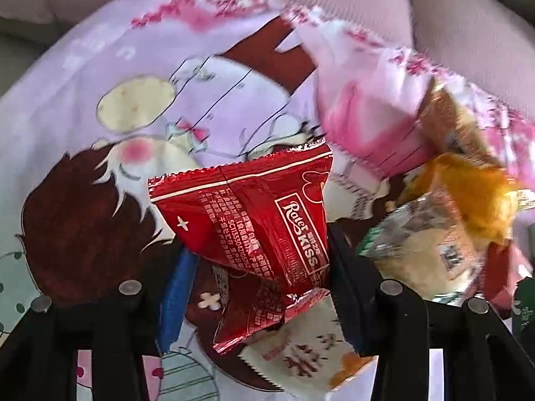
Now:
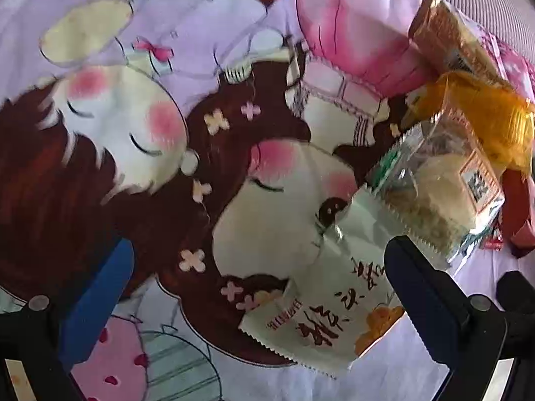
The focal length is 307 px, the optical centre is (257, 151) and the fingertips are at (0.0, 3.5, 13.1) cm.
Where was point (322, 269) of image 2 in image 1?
[310, 316]
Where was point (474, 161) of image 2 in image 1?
[452, 235]
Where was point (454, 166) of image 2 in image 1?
[433, 240]
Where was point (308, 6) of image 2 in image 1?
[326, 92]
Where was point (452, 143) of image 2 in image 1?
[433, 220]
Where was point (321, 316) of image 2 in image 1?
[305, 353]
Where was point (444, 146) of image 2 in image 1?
[427, 223]
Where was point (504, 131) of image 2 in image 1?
[486, 208]
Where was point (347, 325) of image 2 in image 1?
[325, 362]
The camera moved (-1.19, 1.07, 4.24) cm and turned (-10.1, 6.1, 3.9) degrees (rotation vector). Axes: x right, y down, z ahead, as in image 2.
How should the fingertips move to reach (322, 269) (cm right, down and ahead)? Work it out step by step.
Match in image 1: (310, 316)
Lens distortion: too large to triangulate
Estimated depth ≈ 12.9 cm
Right of the camera ≈ 3.0 cm
Down from the camera ≈ 5.3 cm
From the fingertips = (right, down, depth) − fingertips = (3.0, 5.3, 12.9) − (0.0, 3.5, 13.1) = (3.0, 1.8, -0.2) cm
Between the fingers? maybe
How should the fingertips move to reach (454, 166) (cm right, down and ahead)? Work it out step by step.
Match in image 1: (433, 240)
Lens distortion: noticeable, but triangulation still works here
With the camera's turn undone = (433, 240) rotated by (10.1, -6.1, -3.9) degrees = (391, 171)
Disparity in x = 391 − 454 = -63 px
Pixels from centre = 391 − 257 = 134 px
Depth = (focal length × move right − pixels from centre × move ahead) / disparity = (307 × (-1.19) − 134 × 4.24) / (-63) = (-365.33 − 568.16) / (-63) = -933.49 / (-63) = 14.8 cm
Right of the camera ≈ 11.2 cm
Down from the camera ≈ 0.8 cm
From the fingertips = (right, down, depth) − fingertips = (11.2, 0.8, 14.8) − (0.0, 3.5, 13.1) = (11.2, -2.7, 1.7) cm
Between the fingers? no
